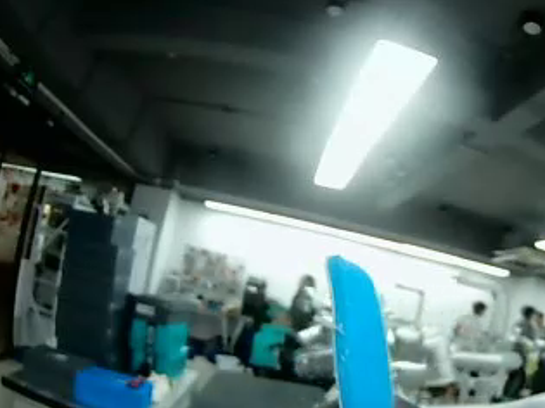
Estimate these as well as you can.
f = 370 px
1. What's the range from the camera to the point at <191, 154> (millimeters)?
6084
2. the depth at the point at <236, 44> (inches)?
103.1
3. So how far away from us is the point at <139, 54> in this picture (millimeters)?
3561
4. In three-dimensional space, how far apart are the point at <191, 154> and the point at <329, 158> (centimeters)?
371.8
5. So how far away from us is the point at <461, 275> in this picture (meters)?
5.207
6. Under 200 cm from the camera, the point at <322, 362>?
yes
